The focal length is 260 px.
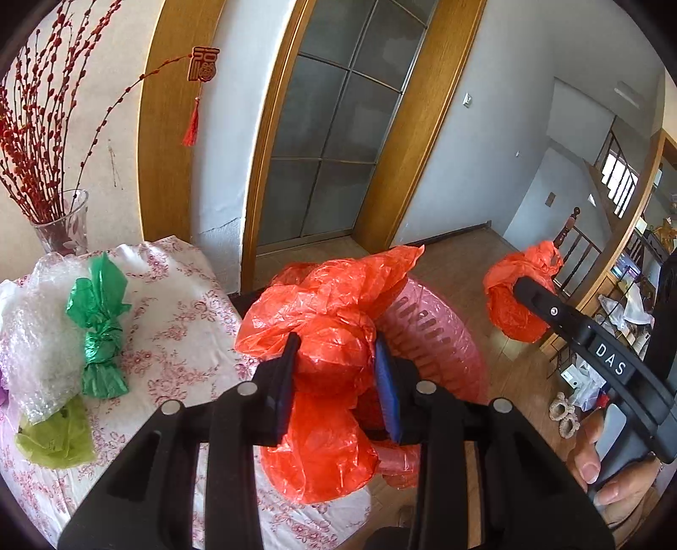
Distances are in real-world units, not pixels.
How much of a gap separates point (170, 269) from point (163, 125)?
48.1cm

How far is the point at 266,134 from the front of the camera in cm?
68.4

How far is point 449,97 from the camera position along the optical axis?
1.054 meters

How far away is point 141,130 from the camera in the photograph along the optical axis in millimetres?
430

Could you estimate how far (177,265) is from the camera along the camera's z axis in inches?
10.60

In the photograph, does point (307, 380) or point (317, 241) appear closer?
point (307, 380)

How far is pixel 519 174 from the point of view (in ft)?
9.827

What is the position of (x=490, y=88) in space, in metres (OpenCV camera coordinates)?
(1.081, -1.315, 1.221)

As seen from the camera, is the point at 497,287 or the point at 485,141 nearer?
the point at 497,287

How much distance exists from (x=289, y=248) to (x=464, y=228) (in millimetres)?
2088

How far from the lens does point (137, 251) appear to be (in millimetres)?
255

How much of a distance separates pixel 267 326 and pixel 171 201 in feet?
2.288

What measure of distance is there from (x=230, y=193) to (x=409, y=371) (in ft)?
2.690

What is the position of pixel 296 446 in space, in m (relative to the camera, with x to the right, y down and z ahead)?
(-0.016, 0.070, 0.089)

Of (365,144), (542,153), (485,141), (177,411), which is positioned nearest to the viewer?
(177,411)

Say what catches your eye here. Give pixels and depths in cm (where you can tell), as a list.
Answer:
- green knotted bag (101,334)
- pink trash basket (431,338): 38.1 cm
- flowered cloth (177,338): 21.8 cm
- yellow-green bag (59,435)
- knotted orange plastic bag (334,330): 10.9 cm

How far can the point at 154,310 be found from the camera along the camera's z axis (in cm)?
22.9

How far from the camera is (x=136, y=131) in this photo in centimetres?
42.8
